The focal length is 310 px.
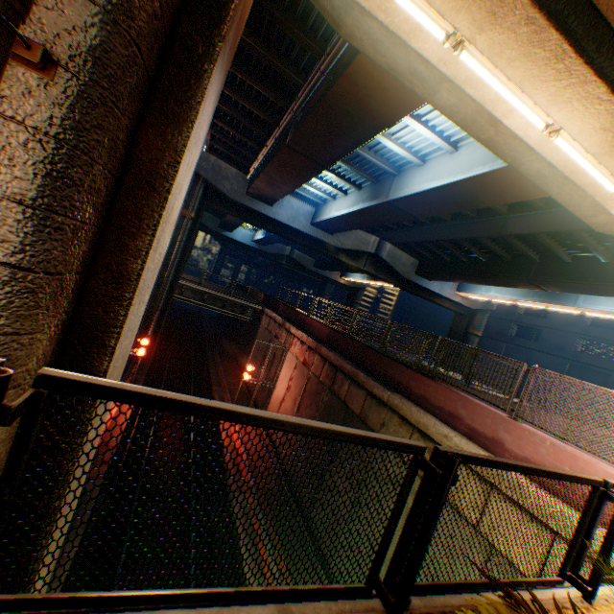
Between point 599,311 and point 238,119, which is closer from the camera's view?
point 238,119

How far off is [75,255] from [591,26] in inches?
265

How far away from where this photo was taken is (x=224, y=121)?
16.5m

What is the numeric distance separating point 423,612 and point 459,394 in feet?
20.9

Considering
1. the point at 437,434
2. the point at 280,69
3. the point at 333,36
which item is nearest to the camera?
the point at 437,434

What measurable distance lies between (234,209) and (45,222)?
23344 millimetres

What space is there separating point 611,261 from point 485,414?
585 inches

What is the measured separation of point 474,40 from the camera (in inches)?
174

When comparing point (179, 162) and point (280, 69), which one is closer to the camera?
point (179, 162)

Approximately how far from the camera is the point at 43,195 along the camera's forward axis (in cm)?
181

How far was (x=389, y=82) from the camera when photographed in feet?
25.2

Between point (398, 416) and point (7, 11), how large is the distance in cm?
990

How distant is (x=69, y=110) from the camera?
1.79 meters

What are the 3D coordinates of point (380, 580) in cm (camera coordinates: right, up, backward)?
(53, -197, -221)

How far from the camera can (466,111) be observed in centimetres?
658

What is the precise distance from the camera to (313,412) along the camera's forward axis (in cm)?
1380

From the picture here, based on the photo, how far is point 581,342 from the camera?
3391 centimetres

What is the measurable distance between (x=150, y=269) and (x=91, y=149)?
1.30 meters

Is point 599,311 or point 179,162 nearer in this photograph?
point 179,162

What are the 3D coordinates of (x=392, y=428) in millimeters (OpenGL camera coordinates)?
(2572, -3635, -9195)

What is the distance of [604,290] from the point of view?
52.7ft

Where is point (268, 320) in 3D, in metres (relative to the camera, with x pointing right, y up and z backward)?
(-3.11, -1.11, -24.56)

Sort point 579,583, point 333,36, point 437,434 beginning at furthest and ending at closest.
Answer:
1. point 333,36
2. point 437,434
3. point 579,583
